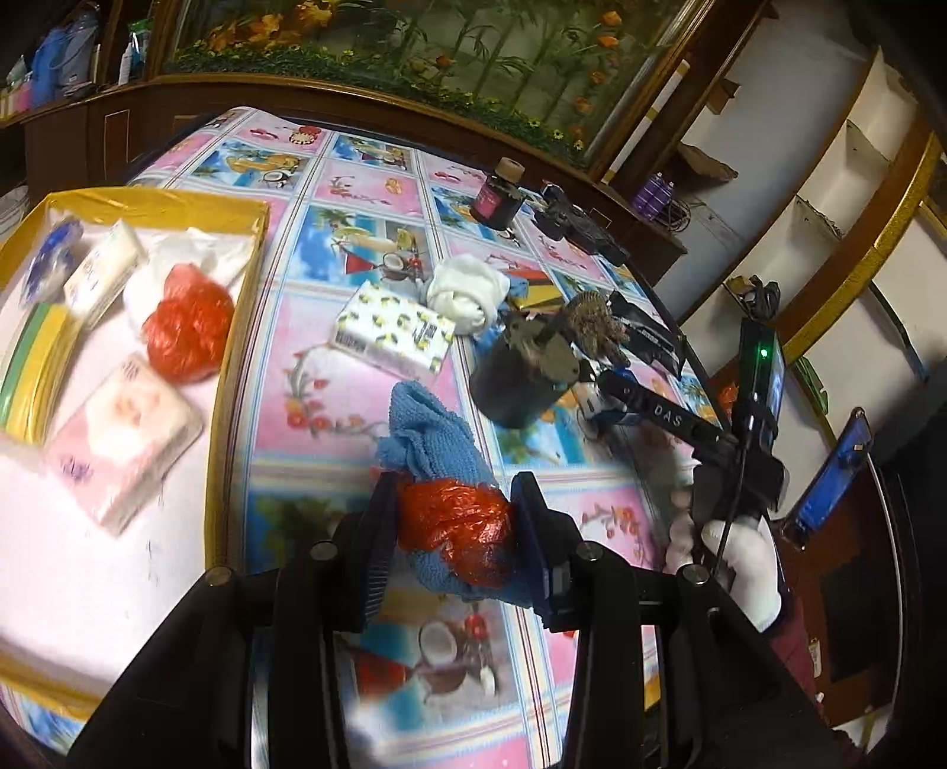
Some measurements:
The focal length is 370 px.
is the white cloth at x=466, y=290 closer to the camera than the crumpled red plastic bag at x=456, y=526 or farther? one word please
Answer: farther
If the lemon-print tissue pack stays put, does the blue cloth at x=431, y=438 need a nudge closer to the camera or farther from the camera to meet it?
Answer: farther
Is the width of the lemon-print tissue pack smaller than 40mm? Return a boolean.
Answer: false
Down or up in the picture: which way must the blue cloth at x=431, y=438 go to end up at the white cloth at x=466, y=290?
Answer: up
